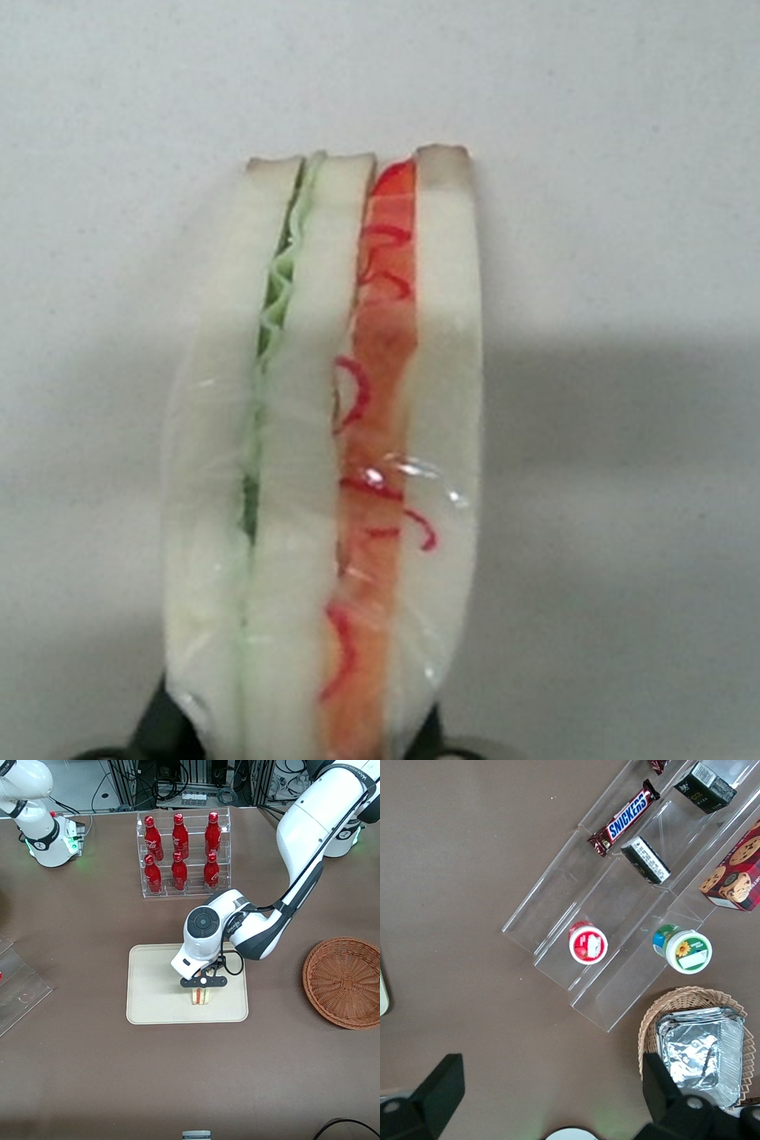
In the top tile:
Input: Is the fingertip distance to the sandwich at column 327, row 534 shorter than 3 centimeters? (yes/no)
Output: no
